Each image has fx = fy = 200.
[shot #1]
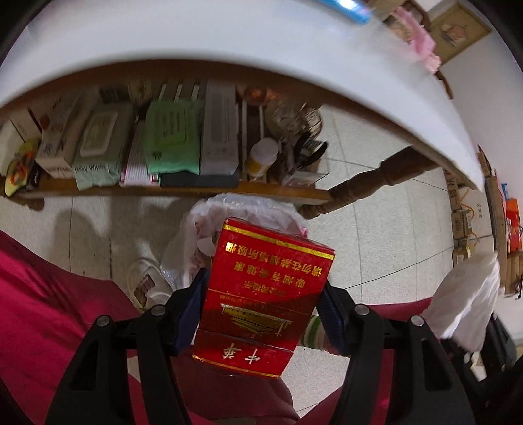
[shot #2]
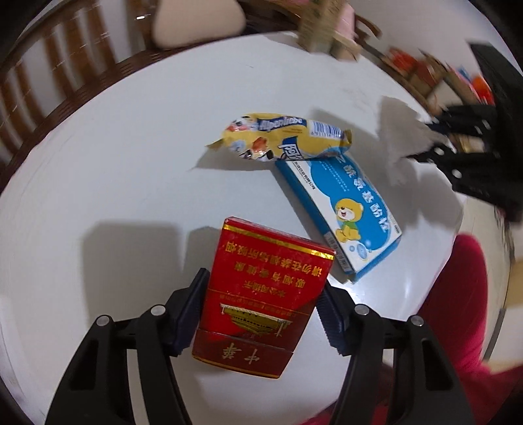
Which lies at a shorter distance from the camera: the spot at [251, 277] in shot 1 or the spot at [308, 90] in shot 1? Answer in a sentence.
Of the spot at [308, 90] in shot 1 and the spot at [251, 277] in shot 1, the one nearer the lens is the spot at [308, 90] in shot 1.
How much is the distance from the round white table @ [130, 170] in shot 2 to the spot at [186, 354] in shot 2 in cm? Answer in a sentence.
In the real scene, the round white table @ [130, 170] in shot 2 and the spot at [186, 354] in shot 2 are separated by 16.2 centimeters, point to point.
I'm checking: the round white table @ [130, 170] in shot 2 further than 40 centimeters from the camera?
no
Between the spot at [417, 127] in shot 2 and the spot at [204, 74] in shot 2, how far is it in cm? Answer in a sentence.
As the crow flies, the spot at [204, 74] in shot 2 to the spot at [417, 127] in shot 2 is 24.9 centimeters.
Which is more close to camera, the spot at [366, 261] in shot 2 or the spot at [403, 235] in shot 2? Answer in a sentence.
Depth-wise, of the spot at [366, 261] in shot 2 and the spot at [403, 235] in shot 2, the nearer is the spot at [366, 261] in shot 2.
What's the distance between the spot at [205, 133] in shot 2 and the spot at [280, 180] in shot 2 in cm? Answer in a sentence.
Between the spot at [205, 133] in shot 2 and the spot at [280, 180] in shot 2, the distance is 8.4 centimeters.
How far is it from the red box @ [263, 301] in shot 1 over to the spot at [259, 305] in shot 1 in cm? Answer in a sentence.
The spot at [259, 305] in shot 1 lies at a distance from the red box @ [263, 301] in shot 1 of about 0.3 centimeters.
